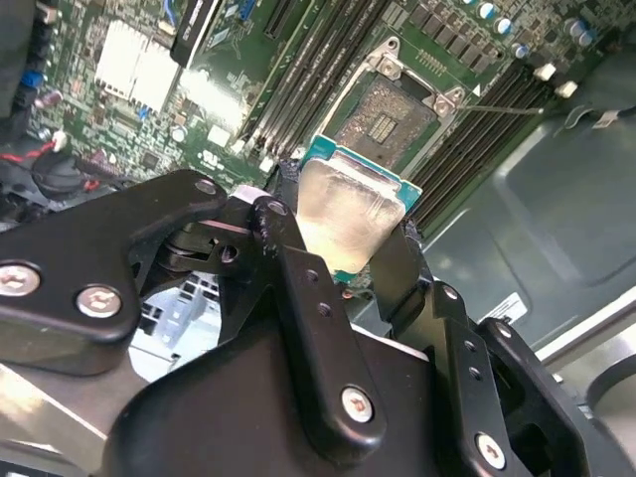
- For the surface at (325, 287) and the surface at (169, 36), whose distance to the camera is larger? Use a full sentence.
- Between the surface at (325, 287) and the surface at (169, 36), the one lying at greater depth is the surface at (169, 36).
- Which would the camera see as farther away: the surface at (105, 44) or the surface at (484, 196)? Use a full sentence.
- Between the surface at (105, 44) and the surface at (484, 196), the object deeper in the scene is the surface at (484, 196).
- quick check: the surface at (533, 37) or the surface at (297, 185) closer to cam? Use a full sentence.
- Between the surface at (297, 185) and the surface at (533, 37), the nearer to the camera turns out to be the surface at (297, 185).
- What's the depth to the surface at (520, 47)? Use a full sentence.
- From the viewpoint of this photo, the surface at (520, 47) is 240 mm away.
